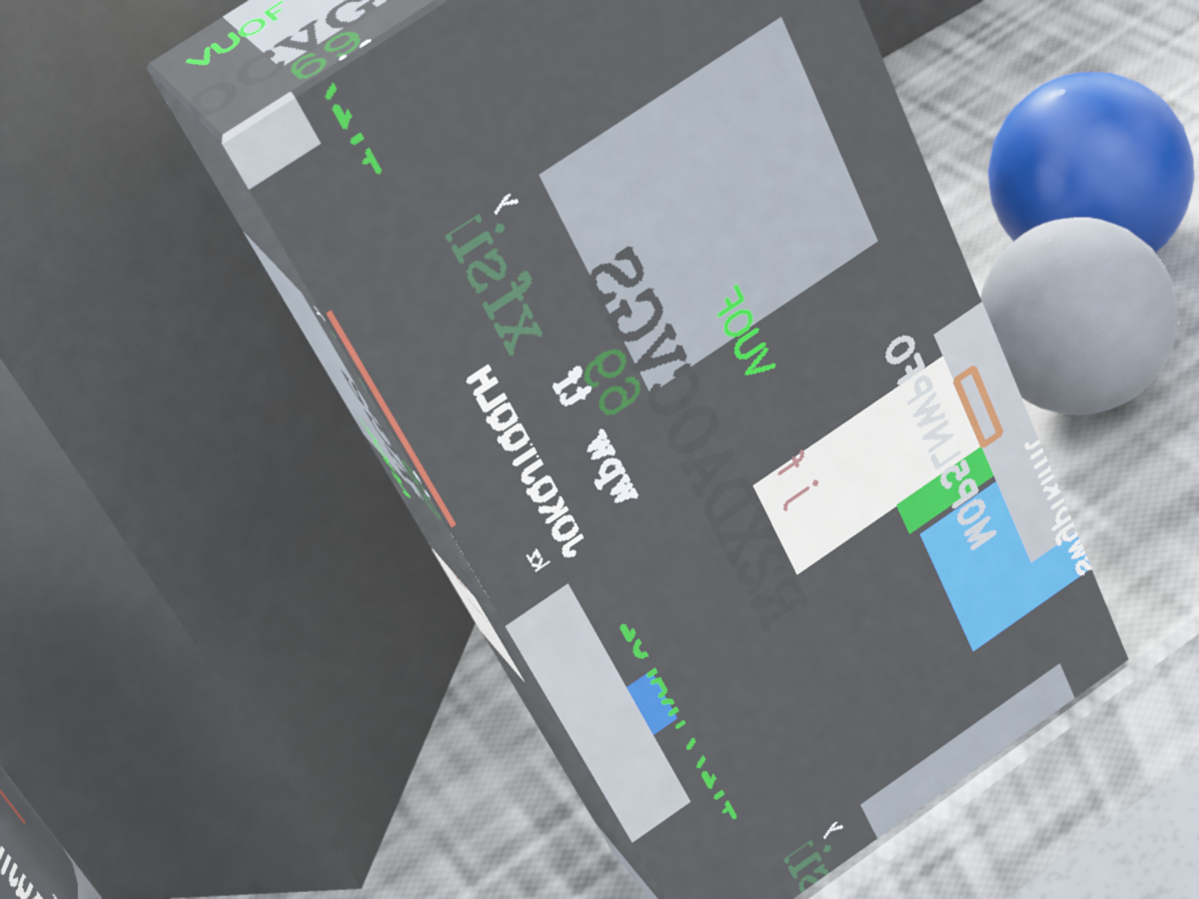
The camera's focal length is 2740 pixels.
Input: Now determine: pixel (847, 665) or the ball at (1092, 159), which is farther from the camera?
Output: That would be the ball at (1092, 159).
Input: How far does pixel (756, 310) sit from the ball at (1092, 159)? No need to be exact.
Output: Roughly 156 mm in a straight line.
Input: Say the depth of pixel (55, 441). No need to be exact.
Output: Looks like 475 mm.
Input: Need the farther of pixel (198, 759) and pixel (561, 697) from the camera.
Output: Pixel (198, 759) is the farther one.
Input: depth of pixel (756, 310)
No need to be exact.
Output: Around 436 mm.
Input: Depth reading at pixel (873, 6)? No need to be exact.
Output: Roughly 695 mm from the viewpoint.
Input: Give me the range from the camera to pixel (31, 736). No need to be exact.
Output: Roughly 537 mm from the viewpoint.
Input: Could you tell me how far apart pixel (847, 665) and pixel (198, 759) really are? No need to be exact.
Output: Roughly 133 mm.
